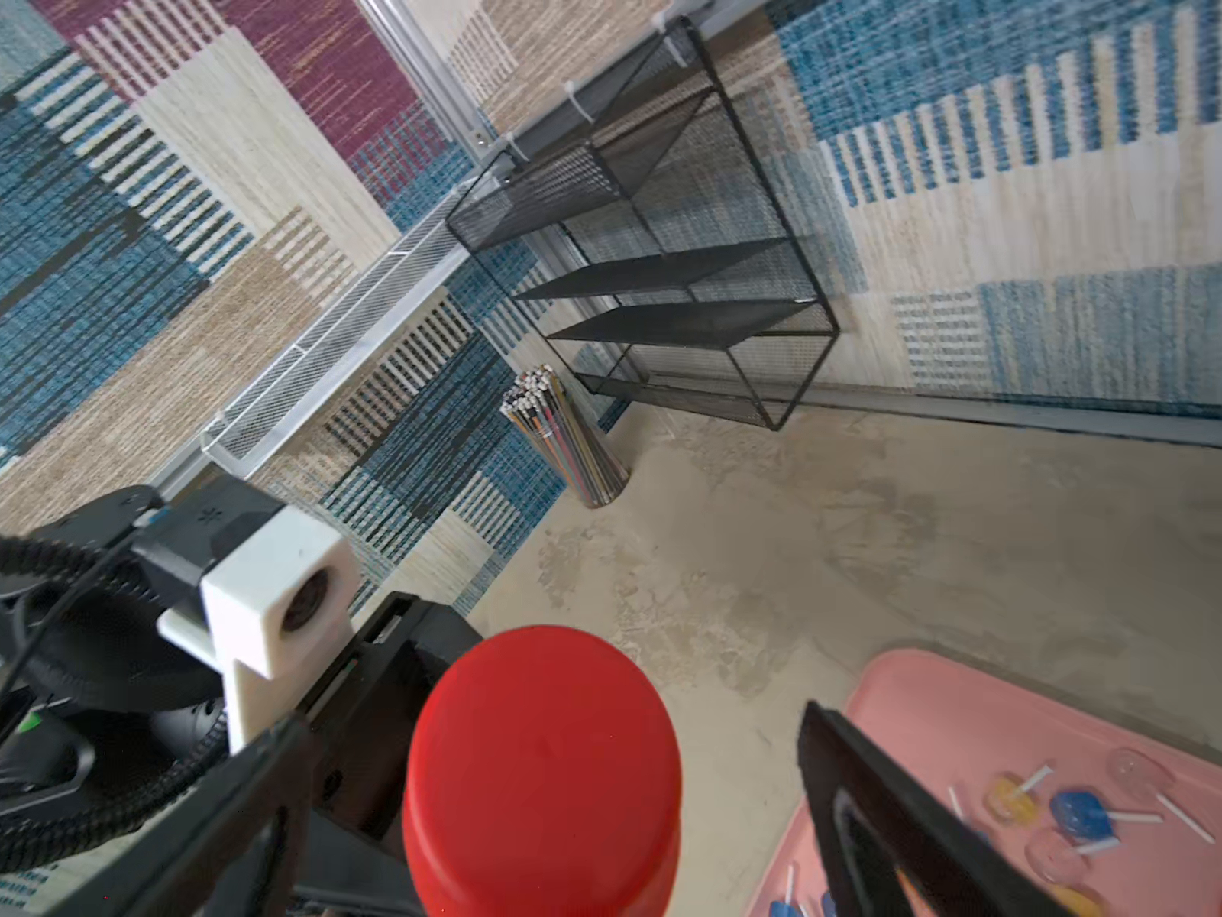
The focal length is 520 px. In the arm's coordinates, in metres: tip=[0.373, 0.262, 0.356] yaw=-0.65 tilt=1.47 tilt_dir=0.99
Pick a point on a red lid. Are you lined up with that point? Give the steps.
Red lid: at (544, 753)
Going straight down, the gripper lands at: (646, 817)
Offset right in the picture ≈ -0.017 m
Offset up in the picture ≈ 0.011 m
Picture right, in the arm's axes = (cos(yaw), sin(yaw)) = (cos(-0.65), sin(-0.65)) = (0.796, -0.605)
Picture up, in the arm's axes = (-sin(yaw), cos(yaw)) = (0.605, 0.796)
Move = offset right · picture right + offset up · picture up = -0.017 · (0.796, -0.605) + 0.011 · (0.605, 0.796) = (-0.007, 0.019) m
New position = tip + move = (0.373, 0.262) + (-0.007, 0.019) = (0.366, 0.281) m
Distance to move = √((-0.007)² + 0.019²) = 0.02025 m
Lined up (within 0.02 m)? 0.02025 ≥ 0.02, so no
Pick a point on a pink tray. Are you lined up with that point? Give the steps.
Pink tray: at (952, 720)
Going straight down, the gripper lands at: (646, 817)
Offset right in the picture ≈ 0.076 m
Offset up in the picture ≈ 0.142 m
Picture right, in the arm's axes = (cos(yaw), sin(yaw)) = (cos(-0.65), sin(-0.65)) = (0.796, -0.605)
Picture up, in the arm's axes = (-sin(yaw), cos(yaw)) = (0.605, 0.796)
Move = offset right · picture right + offset up · picture up = 0.076 · (0.796, -0.605) + 0.142 · (0.605, 0.796) = (0.146, 0.067) m
New position = tip + move = (0.373, 0.262) + (0.146, 0.067) = (0.519, 0.329) m
Distance to move = √(0.146² + 0.067²) = 0.161 m
Lined up (within 0.02 m)? 0.161 ≥ 0.02, so no
